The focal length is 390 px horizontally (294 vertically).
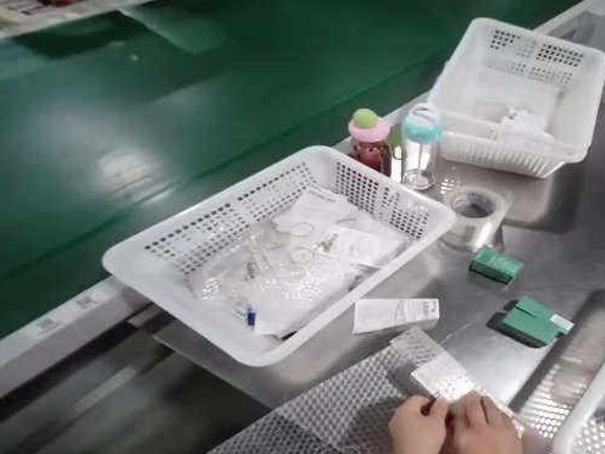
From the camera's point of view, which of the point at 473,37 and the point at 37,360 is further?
the point at 473,37

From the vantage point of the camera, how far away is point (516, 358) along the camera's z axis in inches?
19.35

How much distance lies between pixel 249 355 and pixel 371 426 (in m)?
0.207

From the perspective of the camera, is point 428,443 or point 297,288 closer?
point 428,443

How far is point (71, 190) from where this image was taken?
868mm

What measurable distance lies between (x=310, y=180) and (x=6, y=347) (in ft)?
1.681

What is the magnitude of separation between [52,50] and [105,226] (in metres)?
0.583

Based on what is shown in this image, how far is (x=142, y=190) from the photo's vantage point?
836 mm

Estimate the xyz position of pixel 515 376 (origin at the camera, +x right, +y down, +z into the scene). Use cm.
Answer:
(30.0, 28.9, 47.3)

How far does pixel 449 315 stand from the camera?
0.590 m

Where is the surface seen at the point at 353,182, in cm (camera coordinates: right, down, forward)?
(9.5, -10.5, 72.8)

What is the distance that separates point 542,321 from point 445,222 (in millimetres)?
254

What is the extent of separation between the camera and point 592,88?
0.700 m

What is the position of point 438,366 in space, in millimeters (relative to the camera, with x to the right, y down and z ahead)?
(169, 242, 460)

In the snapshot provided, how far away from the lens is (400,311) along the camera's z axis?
59.0 centimetres

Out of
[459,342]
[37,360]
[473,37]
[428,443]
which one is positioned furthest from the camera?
[473,37]

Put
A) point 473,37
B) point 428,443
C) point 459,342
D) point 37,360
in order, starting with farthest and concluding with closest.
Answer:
point 473,37 → point 37,360 → point 459,342 → point 428,443

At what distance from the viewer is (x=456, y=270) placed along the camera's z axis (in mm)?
633

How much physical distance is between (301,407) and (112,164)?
26.16 inches

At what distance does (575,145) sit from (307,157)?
1.577 feet

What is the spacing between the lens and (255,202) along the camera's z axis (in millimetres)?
724

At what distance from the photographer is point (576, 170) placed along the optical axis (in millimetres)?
773
